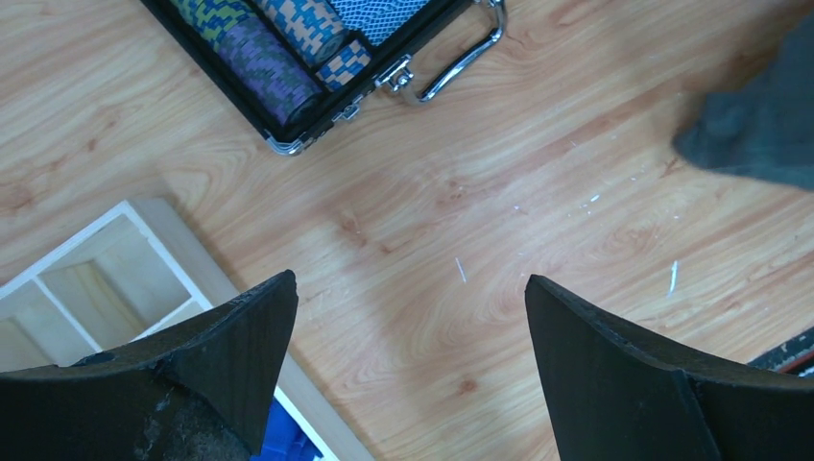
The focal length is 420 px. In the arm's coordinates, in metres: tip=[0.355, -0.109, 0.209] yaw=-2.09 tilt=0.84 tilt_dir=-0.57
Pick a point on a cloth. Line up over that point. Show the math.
Cloth: pixel (750, 136)
Going straight down, the gripper lands at: (397, 241)
Gap right in the picture ≈ 0.272 m
Gap up in the picture ≈ 0.088 m
Picture right, in the arm's axes = (cos(yaw), sin(yaw)) = (cos(-2.09), sin(-2.09)) = (-0.496, -0.868)
Picture up, in the arm's axes = (-sin(yaw), cos(yaw)) = (0.868, -0.496)
Move = gap right × picture right + gap up × picture up = 0.272 × (-0.496, -0.868) + 0.088 × (0.868, -0.496) = (-0.059, -0.280) m
Goal = tip + move = (0.355, -0.109) + (-0.059, -0.280) = (0.296, -0.389) m
Length of the move = √((-0.059)² + (-0.280)²) = 0.286 m
Lined up before moving (within 0.02 m)? 0.286 ≥ 0.02, so no
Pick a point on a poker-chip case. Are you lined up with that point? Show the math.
Poker-chip case: pixel (385, 74)
Going straight down, the gripper lands at: (397, 241)
Gap right in the picture ≈ -0.011 m
Gap up in the picture ≈ 0.123 m
Picture right, in the arm's axes = (cos(yaw), sin(yaw)) = (cos(-2.09), sin(-2.09)) = (-0.496, -0.868)
Picture up, in the arm's axes = (-sin(yaw), cos(yaw)) = (0.868, -0.496)
Move = gap right × picture right + gap up × picture up = -0.011 × (-0.496, -0.868) + 0.123 × (0.868, -0.496) = (0.112, -0.051) m
Goal = tip + move = (0.355, -0.109) + (0.112, -0.051) = (0.467, -0.160) m
Length of the move = √(0.112² + (-0.051)²) = 0.123 m
Lined up (within 0.02 m)? 0.123 ≥ 0.02, so no
